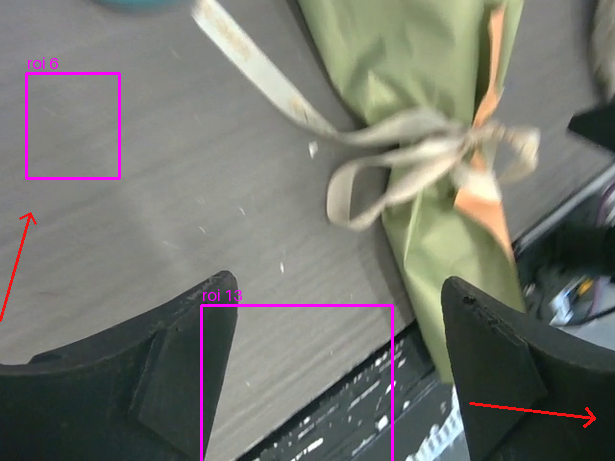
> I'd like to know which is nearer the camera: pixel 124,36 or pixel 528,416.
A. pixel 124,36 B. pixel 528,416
B. pixel 528,416
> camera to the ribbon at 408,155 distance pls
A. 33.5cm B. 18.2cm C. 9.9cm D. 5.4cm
A. 33.5cm
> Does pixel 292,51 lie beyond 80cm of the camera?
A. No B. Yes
A. No
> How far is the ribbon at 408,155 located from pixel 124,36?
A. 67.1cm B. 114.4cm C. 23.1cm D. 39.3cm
C. 23.1cm
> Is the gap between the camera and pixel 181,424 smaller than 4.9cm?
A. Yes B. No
B. No
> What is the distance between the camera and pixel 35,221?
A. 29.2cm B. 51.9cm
A. 29.2cm
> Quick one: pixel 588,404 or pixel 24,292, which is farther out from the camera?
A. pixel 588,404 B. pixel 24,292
B. pixel 24,292
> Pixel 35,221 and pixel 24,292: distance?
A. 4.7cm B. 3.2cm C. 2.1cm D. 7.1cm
A. 4.7cm
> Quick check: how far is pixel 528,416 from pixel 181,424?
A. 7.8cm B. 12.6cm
A. 7.8cm
